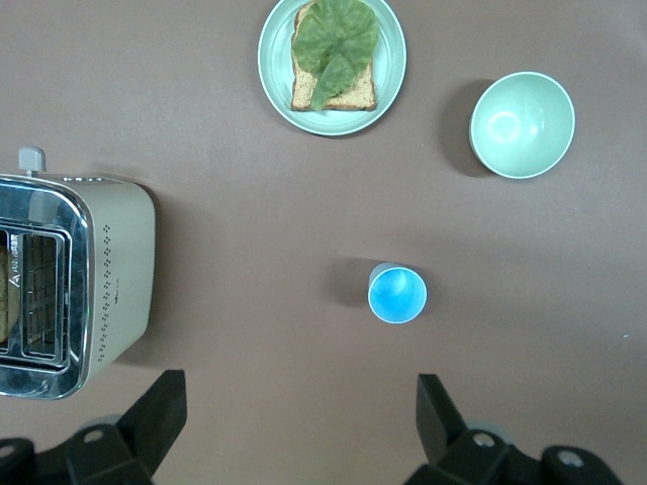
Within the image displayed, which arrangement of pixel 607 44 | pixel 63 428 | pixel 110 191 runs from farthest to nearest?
pixel 63 428, pixel 607 44, pixel 110 191

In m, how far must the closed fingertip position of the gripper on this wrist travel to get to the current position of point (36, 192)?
0.393

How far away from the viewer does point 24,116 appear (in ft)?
1.843

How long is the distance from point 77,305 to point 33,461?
375 mm

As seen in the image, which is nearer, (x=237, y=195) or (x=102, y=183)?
(x=102, y=183)

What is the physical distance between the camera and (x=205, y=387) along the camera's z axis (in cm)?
63.2

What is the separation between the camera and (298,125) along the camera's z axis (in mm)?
543

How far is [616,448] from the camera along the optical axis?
0.644 metres

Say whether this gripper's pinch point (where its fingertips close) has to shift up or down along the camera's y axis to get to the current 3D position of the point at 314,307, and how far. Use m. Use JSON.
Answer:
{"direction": "down", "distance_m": 0.032}

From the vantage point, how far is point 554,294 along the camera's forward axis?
1.971 feet

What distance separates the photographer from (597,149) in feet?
1.849

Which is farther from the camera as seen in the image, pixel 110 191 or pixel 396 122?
pixel 396 122

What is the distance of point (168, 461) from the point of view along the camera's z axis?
2.149 ft

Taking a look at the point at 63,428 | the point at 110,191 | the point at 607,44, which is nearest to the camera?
the point at 110,191

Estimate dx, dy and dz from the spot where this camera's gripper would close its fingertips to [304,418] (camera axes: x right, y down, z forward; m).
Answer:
(-0.025, 0.220, 0.475)

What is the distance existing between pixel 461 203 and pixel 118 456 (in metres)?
0.556

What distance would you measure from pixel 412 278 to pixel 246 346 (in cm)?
28.1

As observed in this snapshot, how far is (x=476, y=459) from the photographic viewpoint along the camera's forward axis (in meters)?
0.096

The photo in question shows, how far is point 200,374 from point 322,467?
25.8cm

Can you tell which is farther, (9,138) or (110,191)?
(9,138)

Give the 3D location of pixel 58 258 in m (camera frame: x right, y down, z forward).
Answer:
(-0.284, 0.012, 0.411)

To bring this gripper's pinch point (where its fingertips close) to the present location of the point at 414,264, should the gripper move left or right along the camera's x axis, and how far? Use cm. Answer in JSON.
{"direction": "right", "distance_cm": 14.4}

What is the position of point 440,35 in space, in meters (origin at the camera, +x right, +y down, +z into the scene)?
(0.158, -0.293, 0.540)

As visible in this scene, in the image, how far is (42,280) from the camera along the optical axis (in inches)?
17.74

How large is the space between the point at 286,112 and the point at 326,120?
2.20 inches

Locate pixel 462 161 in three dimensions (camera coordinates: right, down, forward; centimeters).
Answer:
(19.8, -12.5, 56.8)

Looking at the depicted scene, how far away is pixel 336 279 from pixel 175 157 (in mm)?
298
